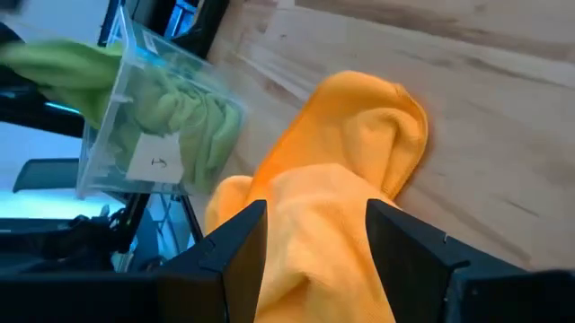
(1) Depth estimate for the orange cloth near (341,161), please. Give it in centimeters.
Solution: 23.3 centimeters
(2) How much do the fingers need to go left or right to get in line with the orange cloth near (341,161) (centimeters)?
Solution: 2.8 centimeters right
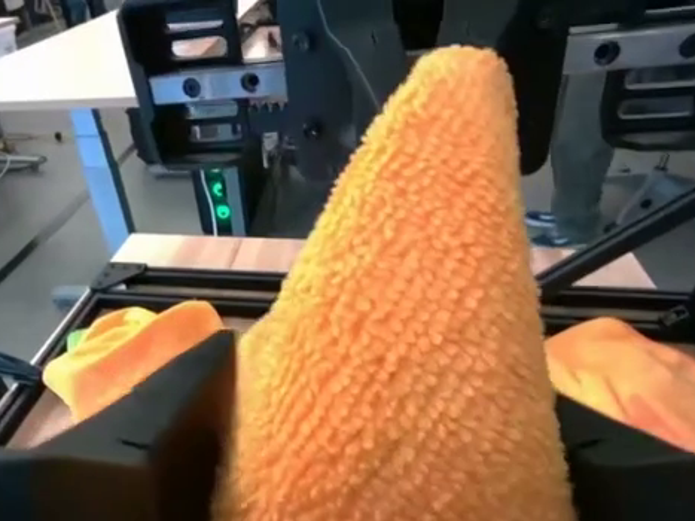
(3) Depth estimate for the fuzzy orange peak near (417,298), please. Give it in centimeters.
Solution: 6.5 centimeters
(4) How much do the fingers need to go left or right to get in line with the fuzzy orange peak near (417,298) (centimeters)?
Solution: 0.7 centimeters right
